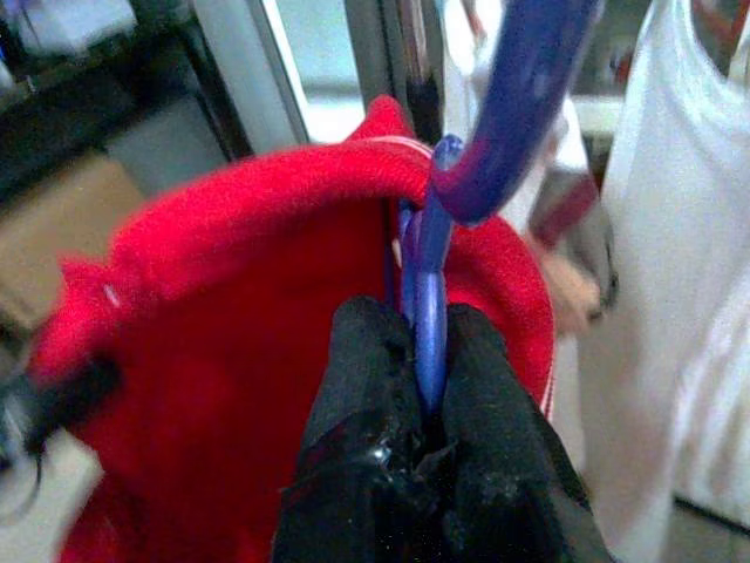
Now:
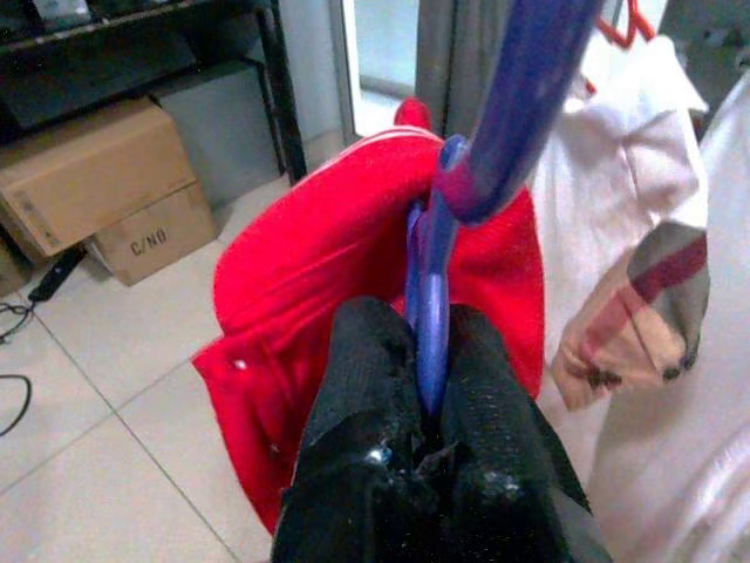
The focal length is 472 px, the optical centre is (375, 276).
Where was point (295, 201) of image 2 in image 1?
moved
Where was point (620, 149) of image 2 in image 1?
hidden
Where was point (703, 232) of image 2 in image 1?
[585, 178]
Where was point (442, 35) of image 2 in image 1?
[366, 24]
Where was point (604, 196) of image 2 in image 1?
hidden
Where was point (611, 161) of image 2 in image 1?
hidden
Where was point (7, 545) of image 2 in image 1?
out of view
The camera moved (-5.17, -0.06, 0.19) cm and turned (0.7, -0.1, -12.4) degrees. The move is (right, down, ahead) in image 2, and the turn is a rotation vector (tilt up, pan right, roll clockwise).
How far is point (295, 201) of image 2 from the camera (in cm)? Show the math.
Match in image 1: it moved, so can't triangulate
Depth by eye ≈ 11.7 cm
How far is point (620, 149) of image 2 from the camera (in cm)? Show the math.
Match in image 1: hidden, so can't triangulate
Depth by eye ≈ 31.1 cm
